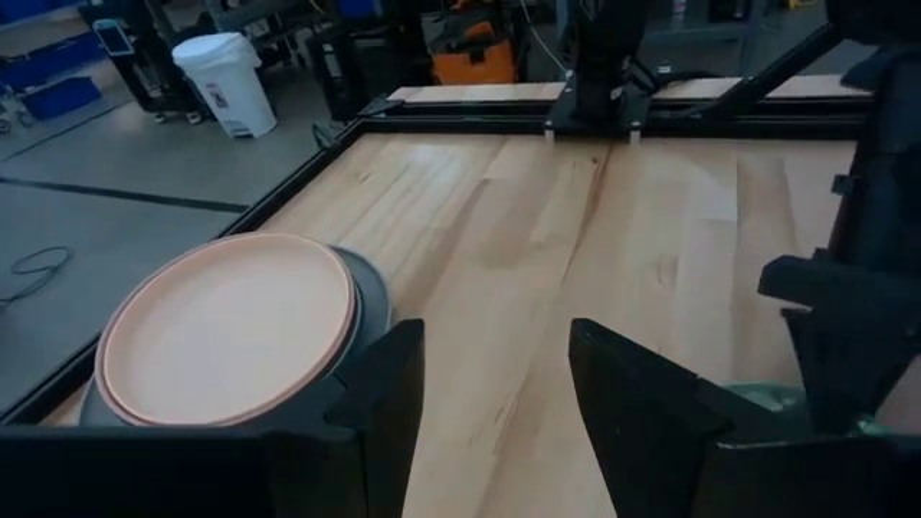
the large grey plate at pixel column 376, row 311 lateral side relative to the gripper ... Left.
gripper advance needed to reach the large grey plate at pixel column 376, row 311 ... 28 centimeters.
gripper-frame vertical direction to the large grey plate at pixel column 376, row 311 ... Down.
